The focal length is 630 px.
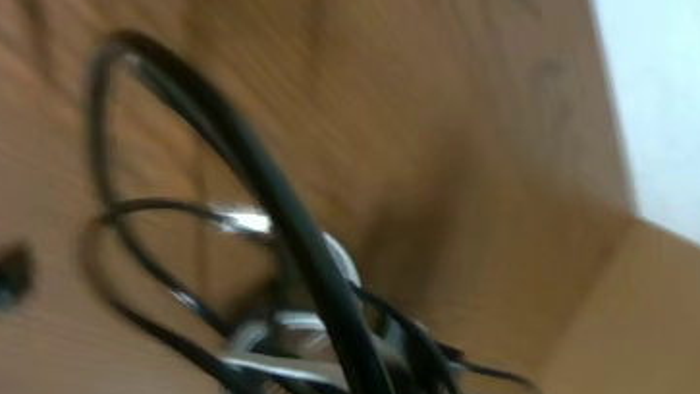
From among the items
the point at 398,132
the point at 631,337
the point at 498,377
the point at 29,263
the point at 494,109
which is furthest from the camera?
the point at 631,337

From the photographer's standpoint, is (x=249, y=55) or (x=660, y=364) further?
(x=660, y=364)

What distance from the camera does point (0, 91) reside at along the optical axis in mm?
268

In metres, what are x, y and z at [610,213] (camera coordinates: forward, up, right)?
(0.885, -0.024, 0.384)

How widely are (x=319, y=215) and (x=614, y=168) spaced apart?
1.768 feet

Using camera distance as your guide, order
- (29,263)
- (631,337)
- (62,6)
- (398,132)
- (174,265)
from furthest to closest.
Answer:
1. (631,337)
2. (398,132)
3. (174,265)
4. (29,263)
5. (62,6)

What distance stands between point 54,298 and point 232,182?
10.7 cm

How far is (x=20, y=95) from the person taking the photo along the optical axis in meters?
0.274

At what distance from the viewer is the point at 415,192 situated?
0.506 metres

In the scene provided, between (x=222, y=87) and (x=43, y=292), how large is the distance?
13.3 centimetres

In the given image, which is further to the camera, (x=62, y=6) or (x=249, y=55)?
(x=249, y=55)

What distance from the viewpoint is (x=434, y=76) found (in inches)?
18.03

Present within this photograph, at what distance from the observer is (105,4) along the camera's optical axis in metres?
0.280

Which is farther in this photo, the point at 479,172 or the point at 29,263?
the point at 479,172

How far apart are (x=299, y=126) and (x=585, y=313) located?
756mm

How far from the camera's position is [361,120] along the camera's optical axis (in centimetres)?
42.4

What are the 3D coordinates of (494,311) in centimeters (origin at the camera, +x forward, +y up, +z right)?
(73.2, -13.7, 17.4)

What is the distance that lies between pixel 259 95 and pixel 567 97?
383 millimetres

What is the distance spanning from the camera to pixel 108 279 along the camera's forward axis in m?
0.342

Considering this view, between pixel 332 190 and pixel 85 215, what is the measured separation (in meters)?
0.165

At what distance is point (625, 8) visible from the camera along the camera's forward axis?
549mm

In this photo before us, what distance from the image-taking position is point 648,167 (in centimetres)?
80.7

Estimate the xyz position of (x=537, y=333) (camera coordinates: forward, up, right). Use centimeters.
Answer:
(88.3, -19.8, 27.3)
